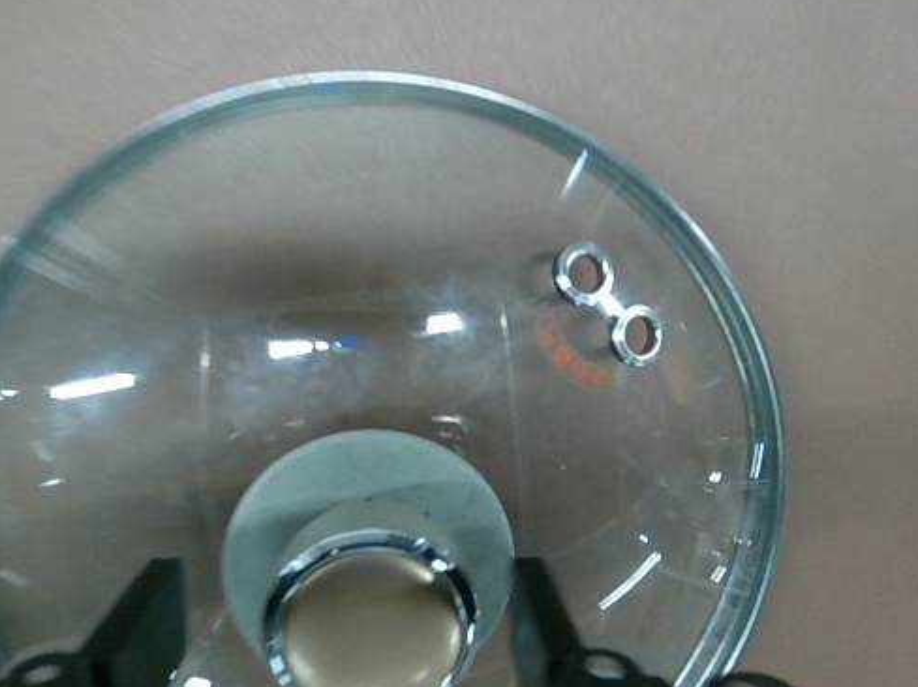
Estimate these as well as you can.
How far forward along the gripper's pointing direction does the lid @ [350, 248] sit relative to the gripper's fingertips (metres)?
0.038
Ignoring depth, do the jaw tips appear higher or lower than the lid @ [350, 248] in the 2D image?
lower
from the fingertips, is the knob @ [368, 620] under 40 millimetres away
yes
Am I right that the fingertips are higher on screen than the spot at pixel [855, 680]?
yes
